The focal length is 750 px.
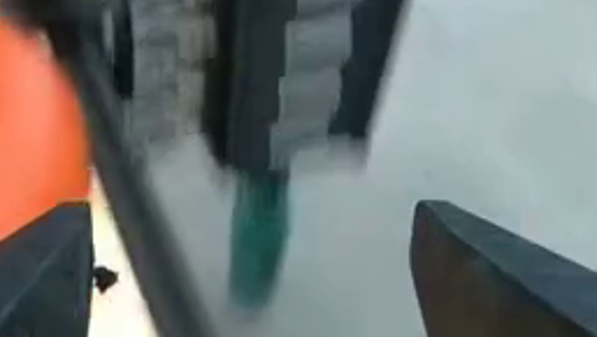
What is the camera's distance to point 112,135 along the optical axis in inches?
12.86

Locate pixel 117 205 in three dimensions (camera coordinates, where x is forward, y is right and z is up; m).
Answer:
(0.302, -0.074, -0.015)

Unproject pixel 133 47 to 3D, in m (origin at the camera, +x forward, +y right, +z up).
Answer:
(0.407, -0.092, 0.067)

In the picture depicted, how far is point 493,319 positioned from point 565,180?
136.8 centimetres

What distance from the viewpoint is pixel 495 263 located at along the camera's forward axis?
90mm

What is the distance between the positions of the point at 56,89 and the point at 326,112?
0.761 ft

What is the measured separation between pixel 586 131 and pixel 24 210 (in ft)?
4.513

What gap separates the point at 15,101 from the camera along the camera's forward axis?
287mm

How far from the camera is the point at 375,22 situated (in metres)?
0.474

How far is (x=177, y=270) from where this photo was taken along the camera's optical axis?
0.286 metres

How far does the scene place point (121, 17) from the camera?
0.391 m

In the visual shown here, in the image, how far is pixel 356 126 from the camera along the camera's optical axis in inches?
20.95

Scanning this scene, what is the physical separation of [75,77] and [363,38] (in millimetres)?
199

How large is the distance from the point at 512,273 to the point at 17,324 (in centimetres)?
5.3

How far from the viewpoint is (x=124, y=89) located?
1.281 feet

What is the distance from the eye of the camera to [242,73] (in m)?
0.454

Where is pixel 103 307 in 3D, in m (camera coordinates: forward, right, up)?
(0.270, -0.071, -0.050)

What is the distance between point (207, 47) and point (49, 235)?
14.28 inches
